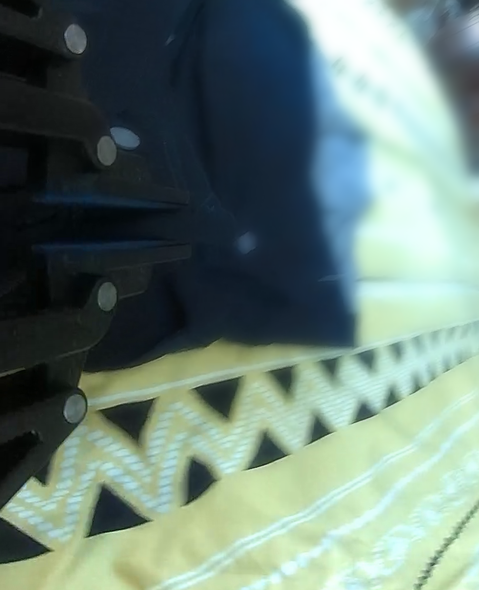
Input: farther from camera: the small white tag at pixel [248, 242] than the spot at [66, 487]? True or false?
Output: true
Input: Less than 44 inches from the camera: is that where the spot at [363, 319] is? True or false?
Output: true
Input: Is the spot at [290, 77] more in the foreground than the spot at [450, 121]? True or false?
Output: true
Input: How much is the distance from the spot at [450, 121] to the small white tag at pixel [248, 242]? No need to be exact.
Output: 53 inches
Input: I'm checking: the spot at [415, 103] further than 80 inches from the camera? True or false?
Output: false
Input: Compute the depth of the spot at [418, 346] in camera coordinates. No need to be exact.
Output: 21 inches
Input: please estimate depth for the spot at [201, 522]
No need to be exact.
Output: 10 inches
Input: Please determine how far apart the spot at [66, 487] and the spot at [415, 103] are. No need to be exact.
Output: 44 inches
